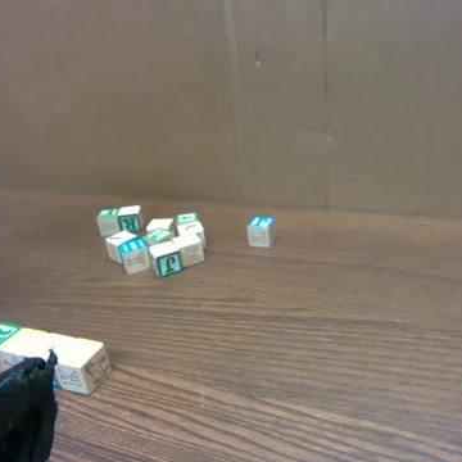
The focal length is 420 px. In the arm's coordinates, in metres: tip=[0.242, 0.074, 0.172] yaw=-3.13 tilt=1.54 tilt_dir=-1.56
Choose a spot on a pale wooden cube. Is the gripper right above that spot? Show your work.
Pale wooden cube: pixel (189, 243)
Going straight down, the gripper lands: below the picture
Offset right in the picture ≈ -0.116 m
Offset up in the picture ≈ 0.381 m
Picture right, in the arm's axes = (cos(yaw), sin(yaw)) = (cos(-3.13), sin(-3.13)) = (-1.000, -0.012)
Picture up, in the arm's axes = (-sin(yaw), cos(yaw)) = (0.012, -1.000)
Move = offset right × picture right + offset up × picture up = -0.116 × (-1.000, -0.012) + 0.381 × (0.012, -1.000) = (0.121, -0.380) m
Goal = tip + move = (0.242, 0.074) + (0.121, -0.380) = (0.363, -0.306) m
Length of the move = √(0.121² + (-0.380)²) = 0.399 m
Lined up (within 0.02 m)? 0.399 ≥ 0.02, so no
